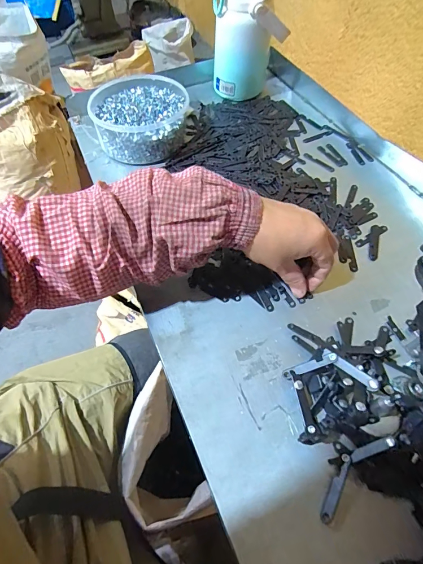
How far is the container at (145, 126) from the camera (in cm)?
55.0
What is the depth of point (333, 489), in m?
0.272
